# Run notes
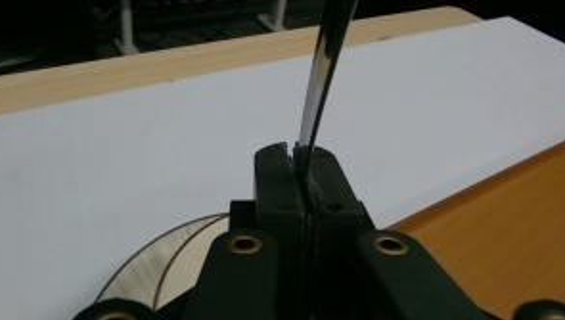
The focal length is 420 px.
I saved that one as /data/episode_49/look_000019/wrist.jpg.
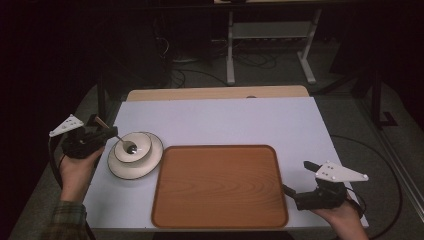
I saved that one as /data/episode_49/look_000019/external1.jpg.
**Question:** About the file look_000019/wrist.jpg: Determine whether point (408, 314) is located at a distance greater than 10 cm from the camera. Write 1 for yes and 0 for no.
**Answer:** 0

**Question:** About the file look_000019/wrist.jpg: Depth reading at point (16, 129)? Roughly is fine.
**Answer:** 33 cm.

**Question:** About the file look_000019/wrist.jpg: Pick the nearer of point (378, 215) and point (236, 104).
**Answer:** Point (378, 215).

